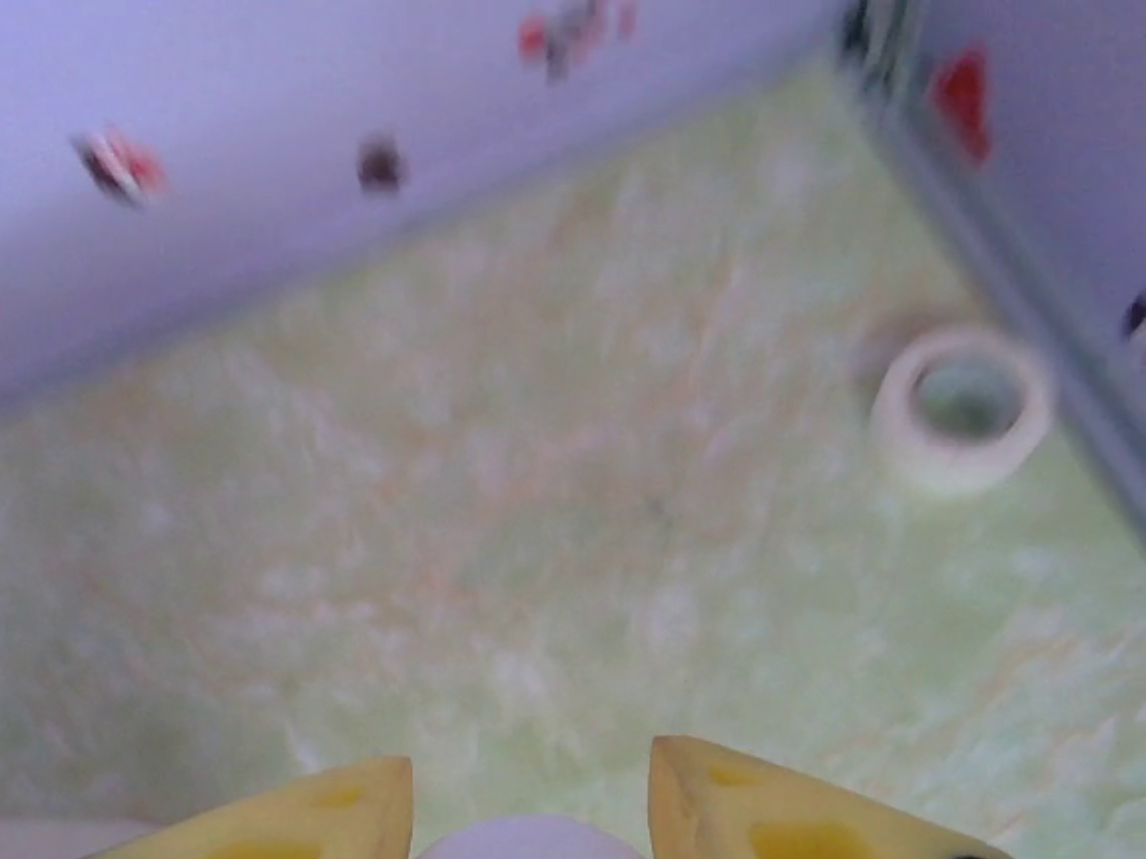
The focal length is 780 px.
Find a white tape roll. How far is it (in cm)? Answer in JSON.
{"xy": [961, 413], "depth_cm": 34.0}
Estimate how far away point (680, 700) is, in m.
0.355
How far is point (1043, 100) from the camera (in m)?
0.385
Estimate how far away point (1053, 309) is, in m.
0.399
